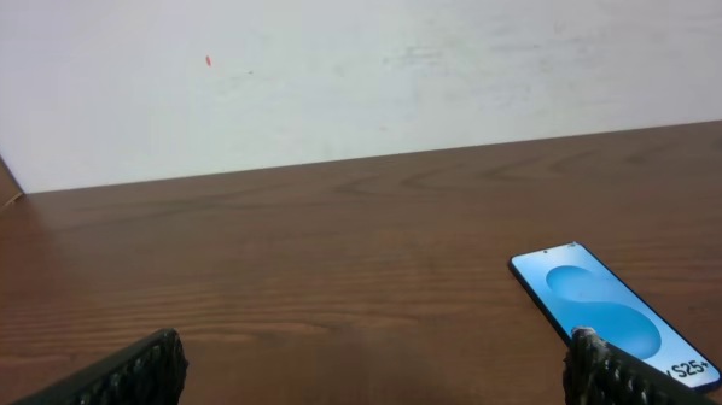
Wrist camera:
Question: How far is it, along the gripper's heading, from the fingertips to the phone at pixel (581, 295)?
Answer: Something like 18.5 centimeters.

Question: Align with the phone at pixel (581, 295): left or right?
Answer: Right.

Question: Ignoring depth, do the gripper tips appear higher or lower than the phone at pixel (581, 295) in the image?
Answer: In the image, the gripper tips appear lower than the phone at pixel (581, 295).

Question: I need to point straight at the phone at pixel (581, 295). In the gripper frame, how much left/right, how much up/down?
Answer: The gripper should go 16.1 centimeters right and 12.4 centimeters down.

